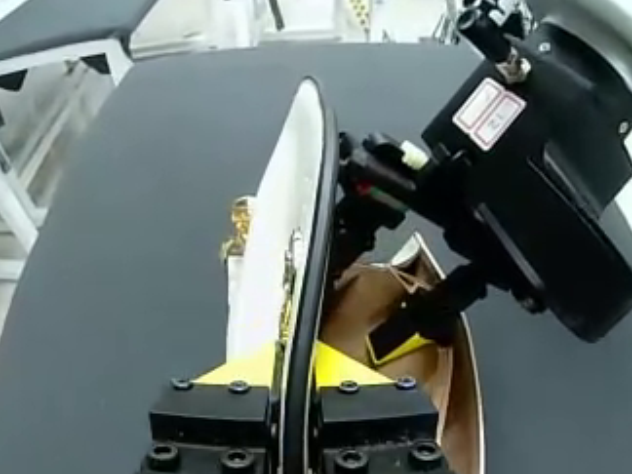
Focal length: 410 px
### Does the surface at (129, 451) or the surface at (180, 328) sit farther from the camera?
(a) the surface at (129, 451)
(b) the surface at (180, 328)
b

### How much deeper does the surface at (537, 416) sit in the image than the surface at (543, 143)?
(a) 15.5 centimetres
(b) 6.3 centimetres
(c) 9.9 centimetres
a

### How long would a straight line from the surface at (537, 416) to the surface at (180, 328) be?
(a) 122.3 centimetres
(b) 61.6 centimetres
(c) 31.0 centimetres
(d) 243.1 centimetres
c

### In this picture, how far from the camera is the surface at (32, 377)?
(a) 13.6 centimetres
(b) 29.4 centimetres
b

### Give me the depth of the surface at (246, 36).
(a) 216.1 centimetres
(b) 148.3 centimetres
b

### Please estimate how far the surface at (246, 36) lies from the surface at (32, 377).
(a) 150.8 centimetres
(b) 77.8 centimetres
a

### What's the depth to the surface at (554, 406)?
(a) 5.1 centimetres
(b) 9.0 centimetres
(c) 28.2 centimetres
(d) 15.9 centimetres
c

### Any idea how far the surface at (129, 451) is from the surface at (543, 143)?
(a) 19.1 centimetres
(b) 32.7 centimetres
b

